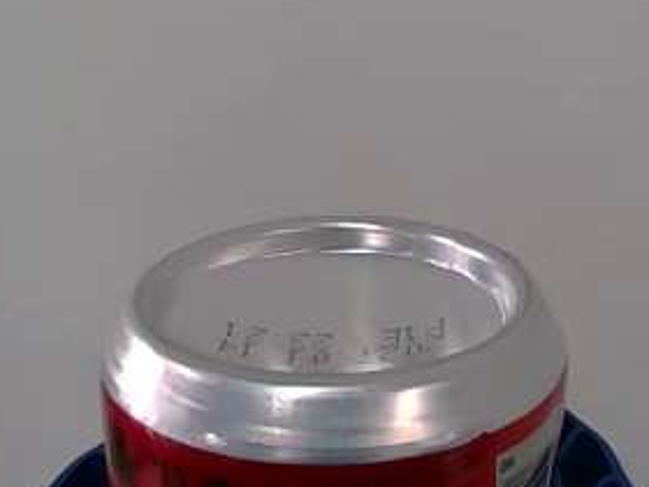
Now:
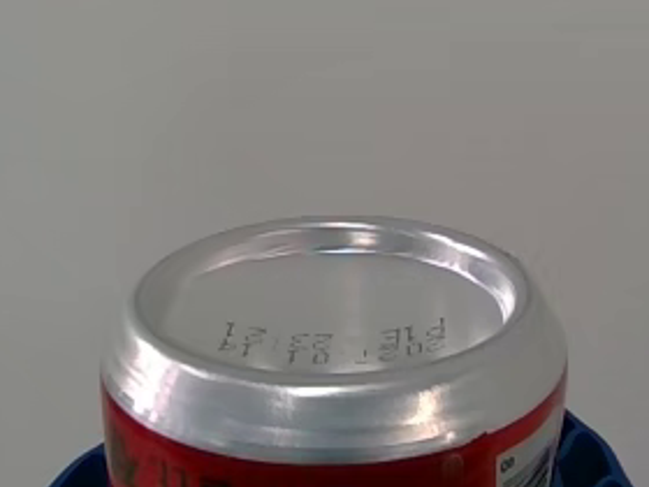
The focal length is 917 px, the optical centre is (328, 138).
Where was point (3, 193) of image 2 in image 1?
[18, 226]
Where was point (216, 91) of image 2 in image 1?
[183, 119]
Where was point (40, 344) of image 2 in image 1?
[68, 354]
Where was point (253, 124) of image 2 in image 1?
[218, 143]
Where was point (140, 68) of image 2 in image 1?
[117, 106]
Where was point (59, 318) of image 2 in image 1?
[80, 330]
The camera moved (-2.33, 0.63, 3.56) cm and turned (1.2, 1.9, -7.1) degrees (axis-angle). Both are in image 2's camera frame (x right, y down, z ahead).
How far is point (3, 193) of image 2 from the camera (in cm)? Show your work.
Same point in image 1: (18, 226)
Lens distortion: small
With the camera's turn undone = (18, 226) rotated by (-1.2, -1.9, 7.1) degrees = (-27, 205)
Disparity in x = -27 - 3 = -30 px
Pixels from centre = -27 - 328 = -355 px
Depth = (focal length * move right - pixels from centre * move ahead) / disparity = (917 * (-2.33) - (-355) * 3.56) / (-30) = (-2136.61 - (-1263.8)) / (-30) = -872.81 / (-30) = 29.1 cm
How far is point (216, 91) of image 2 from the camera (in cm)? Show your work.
Same point in image 1: (183, 119)
Lens distortion: small
With the camera's turn undone = (183, 119) rotated by (-1.2, -1.9, 7.1) degrees = (154, 118)
Disparity in x = 154 - 216 = -62 px
Pixels from centre = 154 - 328 = -174 px
Depth = (focal length * move right - pixels from centre * move ahead) / disparity = (917 * (-2.33) - (-174) * 3.56) / (-62) = (-2136.61 - (-619.44)) / (-62) = -1517.17 / (-62) = 24.5 cm
